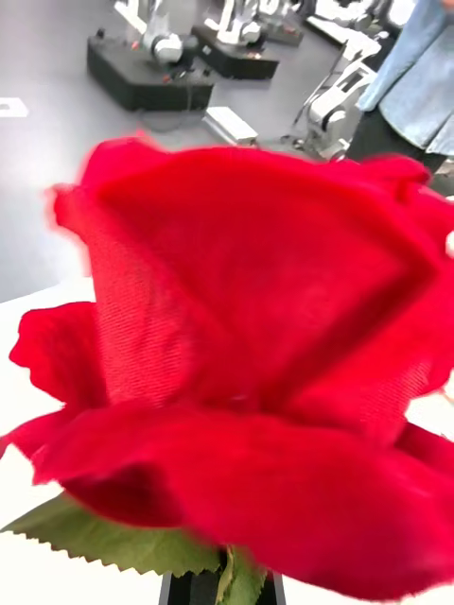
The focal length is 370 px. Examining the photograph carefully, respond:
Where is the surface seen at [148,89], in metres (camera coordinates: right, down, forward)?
(-0.485, -1.349, 2.320)

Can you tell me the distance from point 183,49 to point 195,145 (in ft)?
2.448

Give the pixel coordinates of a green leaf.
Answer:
(123, 539)

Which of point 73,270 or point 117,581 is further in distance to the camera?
point 73,270

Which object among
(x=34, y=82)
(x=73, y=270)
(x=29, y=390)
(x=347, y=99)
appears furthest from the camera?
(x=34, y=82)

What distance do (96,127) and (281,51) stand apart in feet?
11.065

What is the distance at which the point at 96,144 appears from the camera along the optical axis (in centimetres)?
205.0

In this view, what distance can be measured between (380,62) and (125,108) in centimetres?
152.4

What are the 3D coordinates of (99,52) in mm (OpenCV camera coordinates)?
(-801, -1606, 2348)

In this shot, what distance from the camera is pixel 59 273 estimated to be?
1.457m

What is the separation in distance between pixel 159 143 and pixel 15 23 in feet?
5.239

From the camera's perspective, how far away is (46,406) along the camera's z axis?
0.399 m

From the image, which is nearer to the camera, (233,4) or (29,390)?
(29,390)

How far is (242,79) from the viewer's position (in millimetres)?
3407

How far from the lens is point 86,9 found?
3.287 meters

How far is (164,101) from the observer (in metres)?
2.447

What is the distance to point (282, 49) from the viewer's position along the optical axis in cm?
450.6

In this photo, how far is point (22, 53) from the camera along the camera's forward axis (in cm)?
242.7
